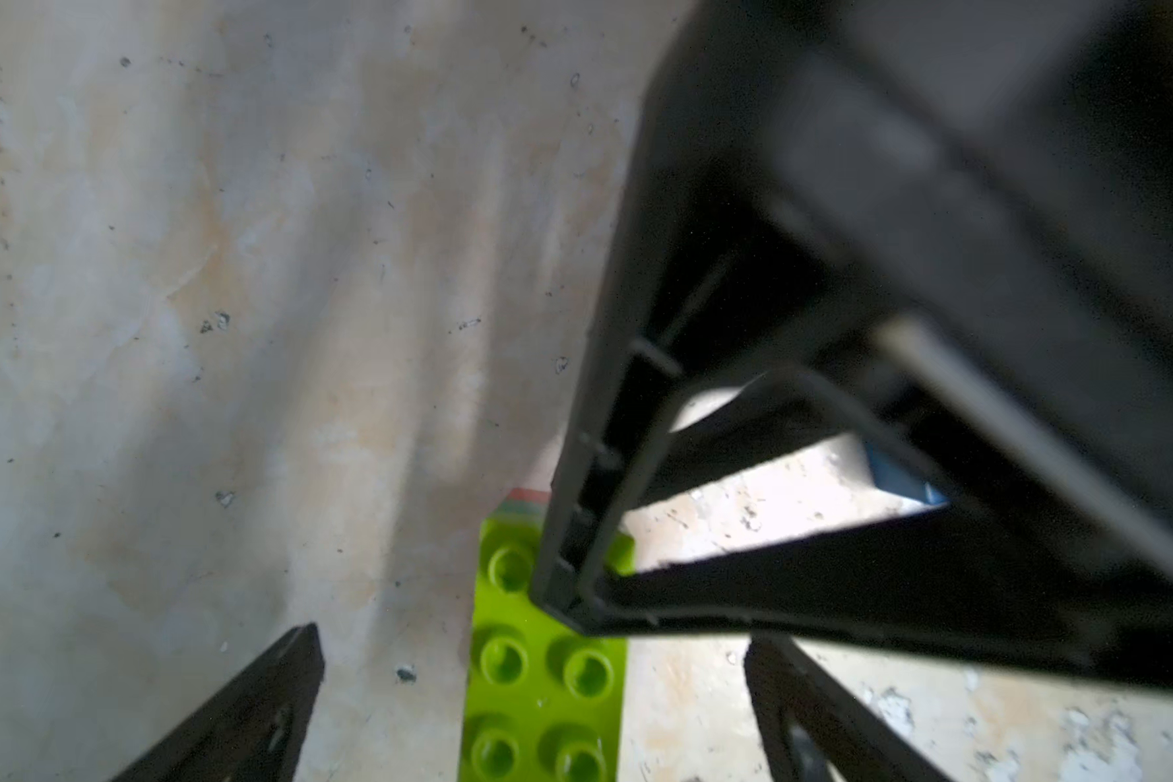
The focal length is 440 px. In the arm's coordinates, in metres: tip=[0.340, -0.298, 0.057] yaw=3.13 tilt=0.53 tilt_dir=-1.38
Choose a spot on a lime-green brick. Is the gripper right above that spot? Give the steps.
Lime-green brick: pixel (538, 718)
Where the gripper would land: (557, 578)
Error right in the picture ~ -0.001 m
Error up in the picture ~ -0.011 m
Picture right, in the arm's axes = (cos(yaw), sin(yaw)) = (cos(3.13), sin(3.13)) = (-1.000, 0.012)
Picture up, in the arm's axes = (-sin(yaw), cos(yaw)) = (-0.012, -1.000)
Move = error right * picture right + error up * picture up = -0.001 * (-1.000, 0.012) + (-0.011) * (-0.012, -1.000) = (0.001, 0.011) m
New position = tip + move = (0.340, -0.298) + (0.001, 0.011) = (0.341, -0.287) m
Distance to move = sqrt(0.001**2 + 0.011**2) = 0.011 m
Lined up (within 0.02 m)? 0.011 < 0.02, so yes
